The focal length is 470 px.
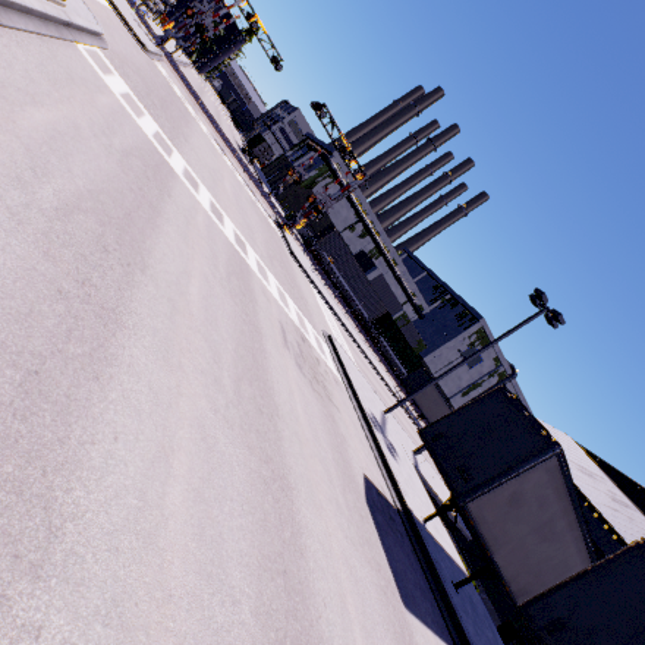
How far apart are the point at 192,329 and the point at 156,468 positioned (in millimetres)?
3400

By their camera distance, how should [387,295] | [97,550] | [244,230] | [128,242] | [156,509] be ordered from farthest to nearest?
[387,295], [244,230], [128,242], [156,509], [97,550]

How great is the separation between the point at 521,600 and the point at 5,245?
52.2 feet

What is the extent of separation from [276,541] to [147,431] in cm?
236

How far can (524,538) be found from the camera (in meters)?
12.8

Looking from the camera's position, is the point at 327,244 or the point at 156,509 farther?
the point at 327,244

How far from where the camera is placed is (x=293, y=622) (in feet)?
17.7

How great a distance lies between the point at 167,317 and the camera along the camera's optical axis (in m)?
7.18

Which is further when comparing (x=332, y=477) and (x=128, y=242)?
(x=332, y=477)

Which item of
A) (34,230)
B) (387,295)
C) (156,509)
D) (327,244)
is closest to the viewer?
(156,509)

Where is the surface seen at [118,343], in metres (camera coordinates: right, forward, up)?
(-2.34, 5.45, -0.22)

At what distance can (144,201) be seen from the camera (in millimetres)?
9556

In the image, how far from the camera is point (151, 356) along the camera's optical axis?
5992 millimetres

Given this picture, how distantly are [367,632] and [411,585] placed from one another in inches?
161

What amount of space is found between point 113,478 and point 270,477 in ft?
11.0

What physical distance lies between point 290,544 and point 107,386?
334cm

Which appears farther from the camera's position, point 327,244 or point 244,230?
point 327,244

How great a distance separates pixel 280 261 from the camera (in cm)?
2569

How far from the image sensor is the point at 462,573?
1633 cm

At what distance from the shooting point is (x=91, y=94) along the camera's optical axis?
10.7 m

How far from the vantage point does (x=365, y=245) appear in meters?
70.7

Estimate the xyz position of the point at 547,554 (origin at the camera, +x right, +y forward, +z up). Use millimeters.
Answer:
(6314, 13432, -6450)

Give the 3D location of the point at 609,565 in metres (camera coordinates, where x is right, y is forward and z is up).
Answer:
(5.62, 9.38, -4.71)
